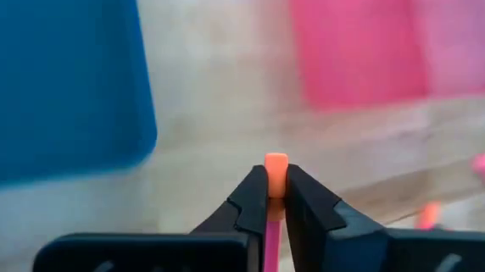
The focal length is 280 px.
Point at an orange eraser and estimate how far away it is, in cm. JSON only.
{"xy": [276, 159], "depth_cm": 10.5}
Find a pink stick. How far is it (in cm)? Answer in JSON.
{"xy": [272, 245], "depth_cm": 10.8}
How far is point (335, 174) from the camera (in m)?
0.269
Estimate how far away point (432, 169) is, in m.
0.312
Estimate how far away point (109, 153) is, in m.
0.206
